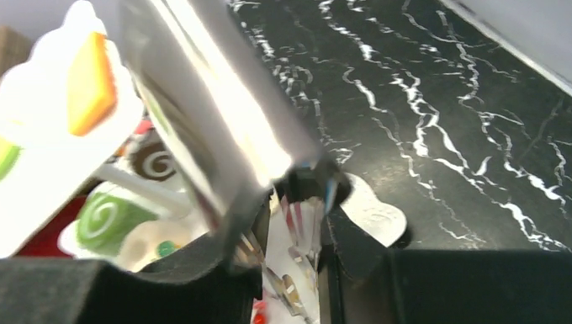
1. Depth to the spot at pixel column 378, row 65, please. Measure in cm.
45.1
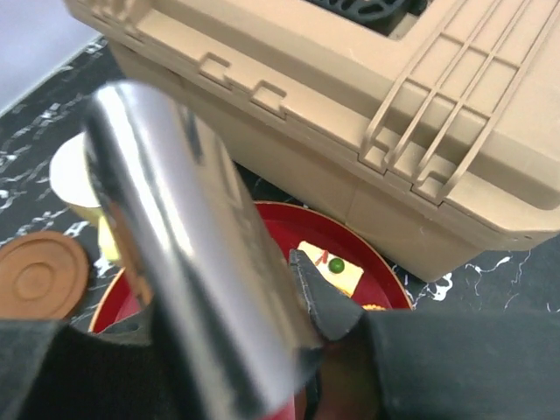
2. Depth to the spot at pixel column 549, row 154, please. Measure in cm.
19.8
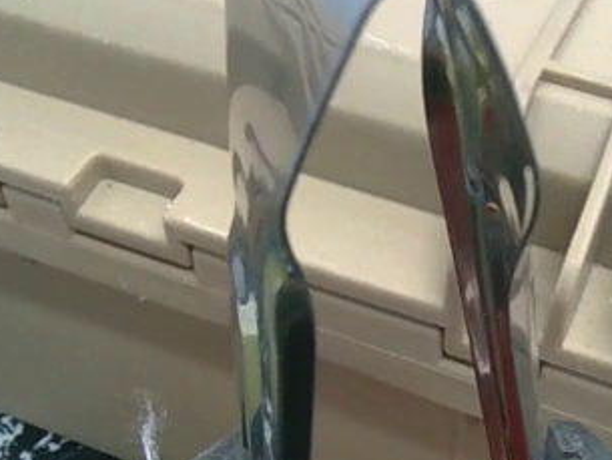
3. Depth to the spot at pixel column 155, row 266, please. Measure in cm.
20.2
